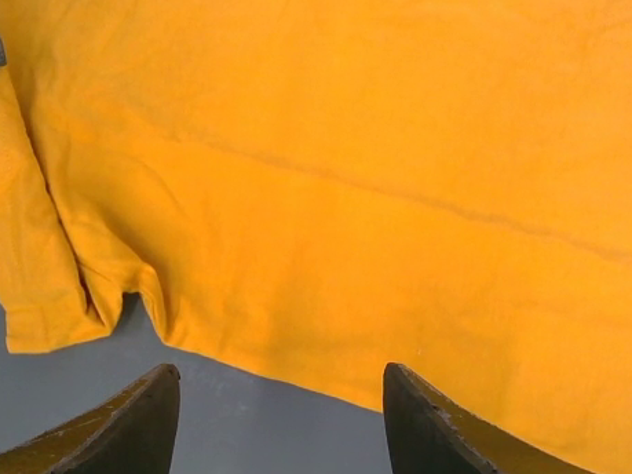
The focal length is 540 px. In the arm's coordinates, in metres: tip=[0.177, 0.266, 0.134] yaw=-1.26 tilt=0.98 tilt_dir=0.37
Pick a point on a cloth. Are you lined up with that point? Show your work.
Cloth: at (453, 172)
Spot straight below the gripper: (302, 368)
Error right in the image ≈ 0.076 m
Error up in the image ≈ 0.096 m
Image right, in the arm's axes = (cos(yaw), sin(yaw)) = (cos(-1.26), sin(-1.26)) = (0.306, -0.952)
Image up, in the arm's axes = (-sin(yaw), cos(yaw)) = (0.952, 0.306)
Move = error right · image right + error up · image up = 0.076 · (0.306, -0.952) + 0.096 · (0.952, 0.306) = (0.115, -0.043) m
Goal = tip + move = (0.177, 0.266) + (0.115, -0.043) = (0.292, 0.223) m
Distance to move = √(0.115² + (-0.043)²) = 0.123 m
Lined up (within 0.02 m)? 0.123 ≥ 0.02, so no
